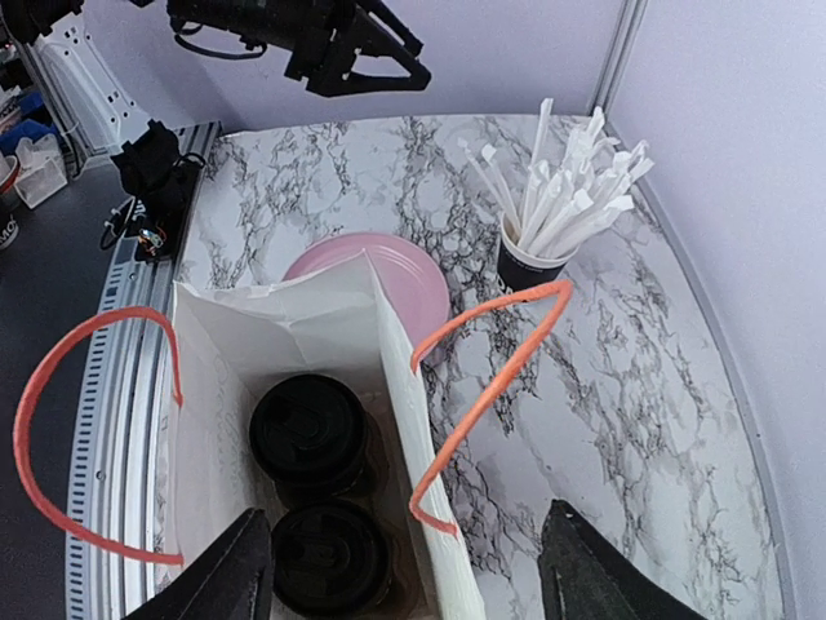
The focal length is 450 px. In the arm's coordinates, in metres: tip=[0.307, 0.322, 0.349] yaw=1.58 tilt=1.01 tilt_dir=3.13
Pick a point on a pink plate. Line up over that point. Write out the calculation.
Pink plate: pixel (411, 278)
Where the gripper would land: (395, 549)
Error right in the image ≈ 0.020 m
Error up in the image ≈ 0.308 m
Image right, in the arm's axes = (cos(yaw), sin(yaw)) = (cos(1.58), sin(1.58)) = (-0.009, 1.000)
Image up, in the arm's axes = (-sin(yaw), cos(yaw)) = (-1.000, -0.009)
Move = error right × image right + error up × image up = 0.020 × (-0.009, 1.000) + 0.308 × (-1.000, -0.009) = (-0.308, 0.017) m
New position = tip + move = (0.307, 0.322) + (-0.308, 0.017) = (-0.001, 0.339) m
Length of the move = √((-0.308)² + 0.017²) = 0.308 m
Already lined up (within 0.02 m)? 0.308 ≥ 0.02, so no
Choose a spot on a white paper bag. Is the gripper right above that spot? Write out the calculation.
White paper bag: pixel (331, 323)
Where the gripper would land: (395, 549)
Error right in the image ≈ -0.041 m
Error up in the image ≈ 0.130 m
Image right, in the arm's axes = (cos(yaw), sin(yaw)) = (cos(1.58), sin(1.58)) = (-0.009, 1.000)
Image up, in the arm's axes = (-sin(yaw), cos(yaw)) = (-1.000, -0.009)
Move = error right × image right + error up × image up = -0.041 × (-0.009, 1.000) + 0.130 × (-1.000, -0.009) = (-0.130, -0.042) m
New position = tip + move = (0.307, 0.322) + (-0.130, -0.042) = (0.177, 0.280) m
Length of the move = √((-0.130)² + (-0.042)²) = 0.137 m
Lined up (within 0.02 m)? 0.137 ≥ 0.02, so no
